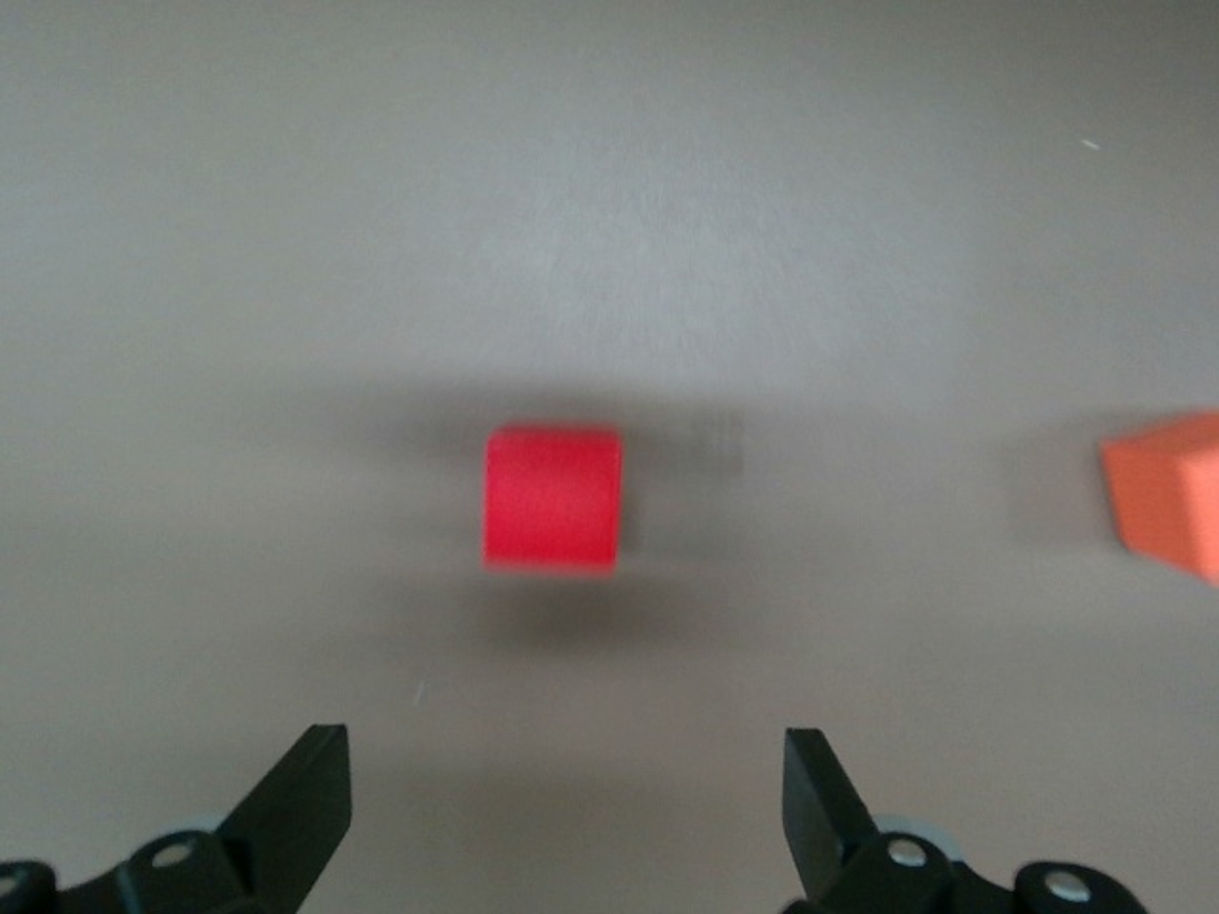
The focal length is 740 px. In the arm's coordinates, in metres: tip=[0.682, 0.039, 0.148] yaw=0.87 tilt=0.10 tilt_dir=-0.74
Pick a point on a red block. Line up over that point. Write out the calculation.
Red block: pixel (553, 476)
Spot straight below the gripper: (589, 571)
Offset right in the image ~ -0.013 m
Offset up in the image ~ 0.037 m
Image right, in the arm's axes = (cos(yaw), sin(yaw)) = (cos(0.87), sin(0.87)) = (0.645, 0.764)
Image up, in the arm's axes = (-sin(yaw), cos(yaw)) = (-0.764, 0.645)
Move = offset right * image right + offset up * image up = -0.013 * (0.645, 0.764) + 0.037 * (-0.764, 0.645) = (-0.037, 0.014) m
New position = tip + move = (0.682, 0.039) + (-0.037, 0.014) = (0.645, 0.053) m
Length of the move = sqrt((-0.037)**2 + 0.014**2) = 0.040 m
Lined up before moving (within 0.02 m)? 0.040 >= 0.02, so no
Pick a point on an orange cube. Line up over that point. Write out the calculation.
Orange cube: pixel (1162, 467)
Spot straight below the gripper: (589, 571)
Offset right in the image ~ 0.222 m
Offset up in the image ~ 0.033 m
Image right, in the arm's axes = (cos(yaw), sin(yaw)) = (cos(0.87), sin(0.87)) = (0.645, 0.764)
Image up, in the arm's axes = (-sin(yaw), cos(yaw)) = (-0.764, 0.645)
Move = offset right * image right + offset up * image up = 0.222 * (0.645, 0.764) + 0.033 * (-0.764, 0.645) = (0.118, 0.191) m
New position = tip + move = (0.682, 0.039) + (0.118, 0.191) = (0.800, 0.230) m
Length of the move = sqrt(0.118**2 + 0.191**2) = 0.225 m
Lined up before moving (within 0.02 m)? 0.225 >= 0.02, so no
